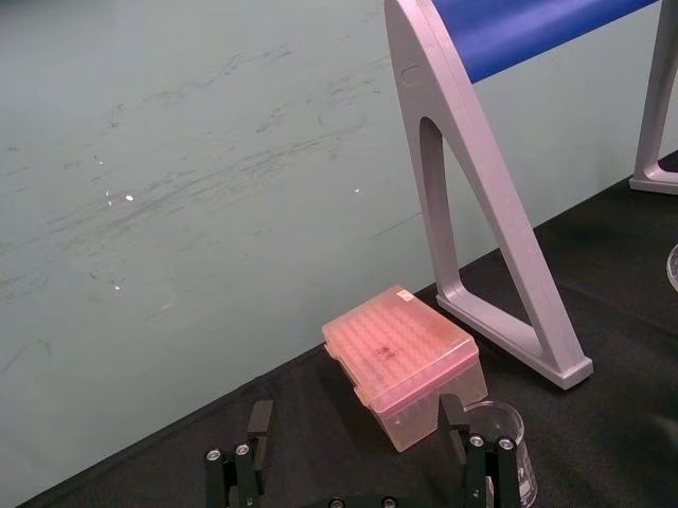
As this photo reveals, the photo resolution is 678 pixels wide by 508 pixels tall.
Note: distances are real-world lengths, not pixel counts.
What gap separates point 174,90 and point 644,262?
59.3cm

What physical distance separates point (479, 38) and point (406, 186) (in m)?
0.463

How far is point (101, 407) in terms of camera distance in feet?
2.280

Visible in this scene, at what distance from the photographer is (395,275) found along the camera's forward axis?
76.9cm

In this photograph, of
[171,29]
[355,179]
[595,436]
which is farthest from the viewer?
[355,179]

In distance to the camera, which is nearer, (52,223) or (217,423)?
(217,423)

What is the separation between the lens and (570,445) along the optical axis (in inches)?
9.21

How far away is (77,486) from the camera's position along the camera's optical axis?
15.21 inches

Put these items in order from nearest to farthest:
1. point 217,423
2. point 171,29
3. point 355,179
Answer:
point 217,423 < point 171,29 < point 355,179

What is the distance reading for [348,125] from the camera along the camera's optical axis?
67.3 cm

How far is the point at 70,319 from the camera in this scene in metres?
0.639

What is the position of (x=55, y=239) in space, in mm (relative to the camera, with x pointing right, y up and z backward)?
(-413, 21, -599)

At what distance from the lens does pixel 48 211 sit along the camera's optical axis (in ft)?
1.920

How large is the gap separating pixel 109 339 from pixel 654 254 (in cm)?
71.7

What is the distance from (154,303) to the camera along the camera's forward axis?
666mm

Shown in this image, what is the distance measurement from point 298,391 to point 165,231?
37.7 cm

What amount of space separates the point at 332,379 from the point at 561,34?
320 mm

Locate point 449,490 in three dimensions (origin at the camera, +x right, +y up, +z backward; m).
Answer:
(0.062, -0.136, -0.240)

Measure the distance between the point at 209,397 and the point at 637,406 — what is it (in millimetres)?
661

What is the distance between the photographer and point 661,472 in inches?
7.91

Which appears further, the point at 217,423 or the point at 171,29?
the point at 171,29

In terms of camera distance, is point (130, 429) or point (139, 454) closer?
point (139, 454)

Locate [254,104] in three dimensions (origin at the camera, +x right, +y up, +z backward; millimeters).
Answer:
(-131, 224, -624)
